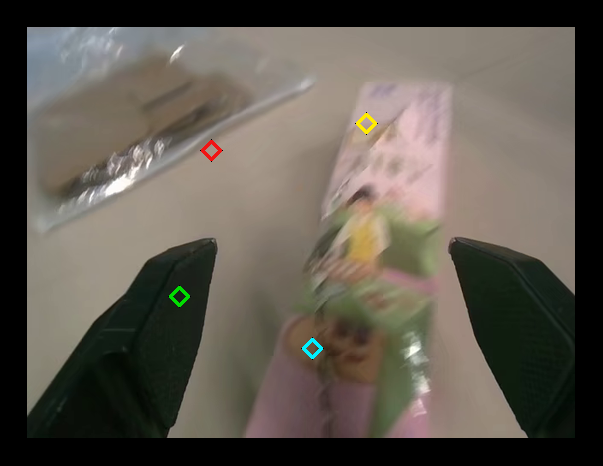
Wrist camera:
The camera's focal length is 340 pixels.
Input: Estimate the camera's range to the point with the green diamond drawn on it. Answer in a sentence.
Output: It's roughly 0.073 m from the lens.
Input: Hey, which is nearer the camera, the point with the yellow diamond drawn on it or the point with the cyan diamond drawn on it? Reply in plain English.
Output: Looks like the point with the cyan diamond drawn on it.
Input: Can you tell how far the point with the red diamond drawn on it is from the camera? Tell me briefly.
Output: About 0.281 m from the camera.
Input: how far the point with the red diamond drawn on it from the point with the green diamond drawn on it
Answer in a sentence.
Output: It's about 0.229 m.
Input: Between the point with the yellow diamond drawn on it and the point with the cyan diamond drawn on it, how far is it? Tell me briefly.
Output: Looks like 0.130 m.
